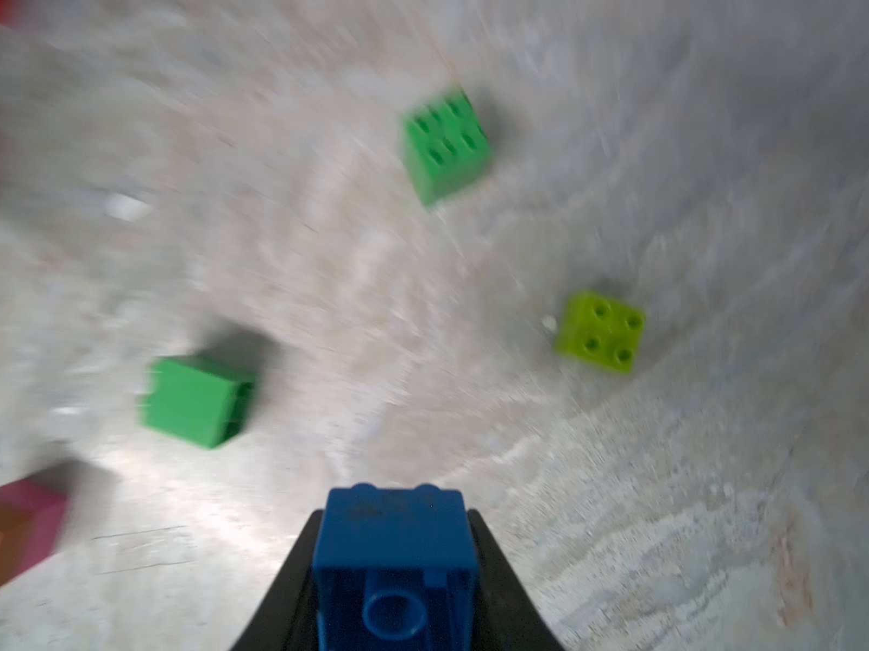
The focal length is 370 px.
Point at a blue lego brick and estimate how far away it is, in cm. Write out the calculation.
Location: (378, 548)
Opposite edges: (312, 567), (477, 567)
Span in the image = 477 - 312 = 165 px
Actual span ~ 3.0 cm
Depth = focal length * actual span / span in the image = 370 * 3.0 / 165 = 6.7 cm
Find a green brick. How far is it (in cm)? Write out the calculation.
Location: (603, 326)
Opposite edges: (590, 361), (612, 299)
Span in the image = sqrt((612 - 590)**2 + (361 - 299)**2) = 66 px
Actual span ~ 3.1 cm
Depth = focal length * actual span / span in the image = 370 * 3.1 / 66 = 17.4 cm
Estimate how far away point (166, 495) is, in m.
0.202
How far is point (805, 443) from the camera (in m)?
0.196
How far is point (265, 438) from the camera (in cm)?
20.3
